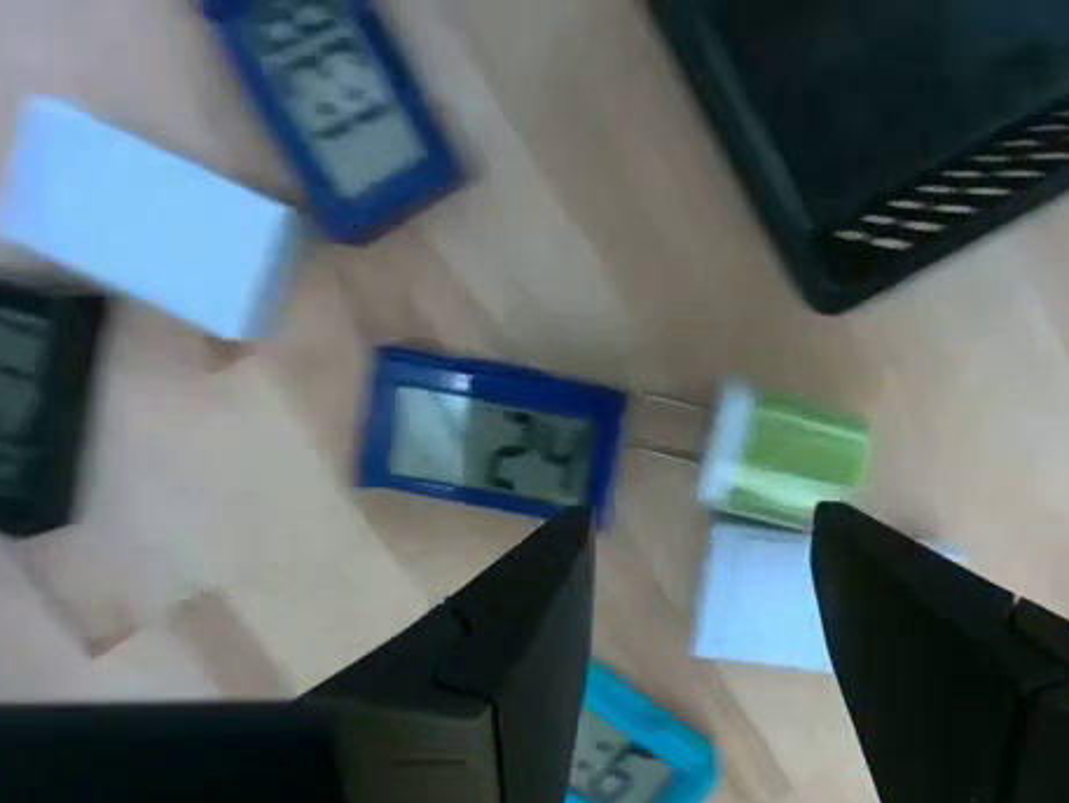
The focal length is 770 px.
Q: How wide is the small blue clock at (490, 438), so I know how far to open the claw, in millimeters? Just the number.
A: 35
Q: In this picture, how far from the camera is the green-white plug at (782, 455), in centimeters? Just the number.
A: 17.3
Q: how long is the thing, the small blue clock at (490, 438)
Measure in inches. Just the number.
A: 2.5
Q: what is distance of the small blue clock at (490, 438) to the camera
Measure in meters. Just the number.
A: 0.188
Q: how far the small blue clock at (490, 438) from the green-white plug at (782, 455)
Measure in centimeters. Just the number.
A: 7.1
